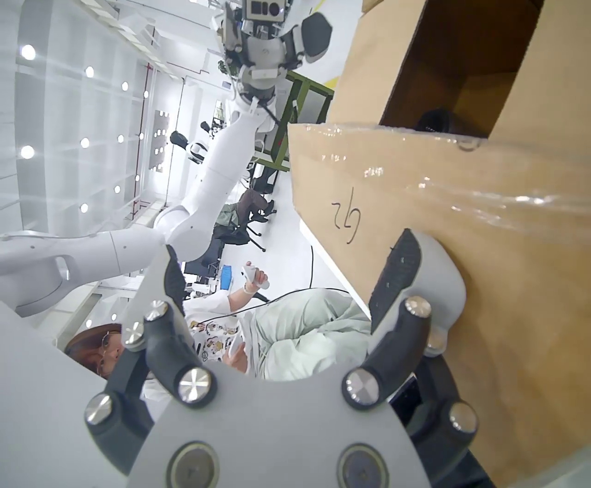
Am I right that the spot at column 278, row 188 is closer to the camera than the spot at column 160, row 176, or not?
yes
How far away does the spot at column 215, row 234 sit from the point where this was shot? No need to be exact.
Its depth is about 3.0 m.
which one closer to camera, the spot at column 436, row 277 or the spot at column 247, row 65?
The spot at column 436, row 277 sits closer.
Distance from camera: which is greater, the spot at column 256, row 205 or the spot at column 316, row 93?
The spot at column 256, row 205 is farther.
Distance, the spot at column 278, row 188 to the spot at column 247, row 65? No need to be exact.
My estimate is 2.8 m.
